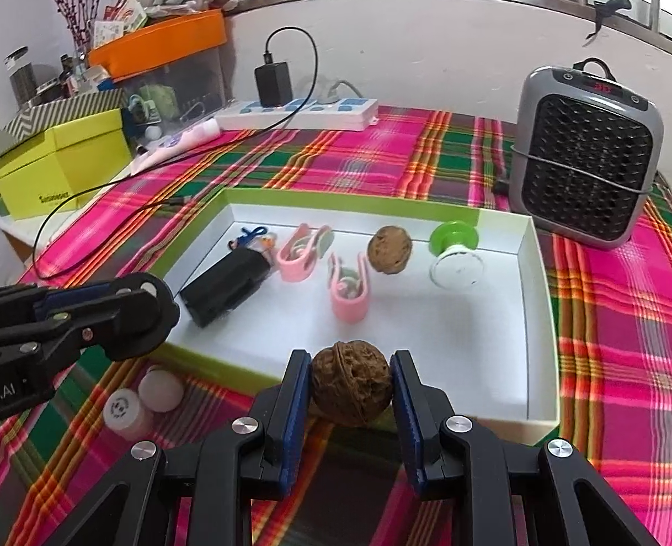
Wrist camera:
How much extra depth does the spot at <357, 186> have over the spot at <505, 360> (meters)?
approximately 0.143 metres
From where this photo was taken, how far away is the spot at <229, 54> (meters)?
approximately 0.577 metres
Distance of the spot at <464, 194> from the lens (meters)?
approximately 0.282 metres
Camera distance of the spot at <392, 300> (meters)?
approximately 0.208 metres
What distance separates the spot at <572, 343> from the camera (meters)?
approximately 0.168 metres
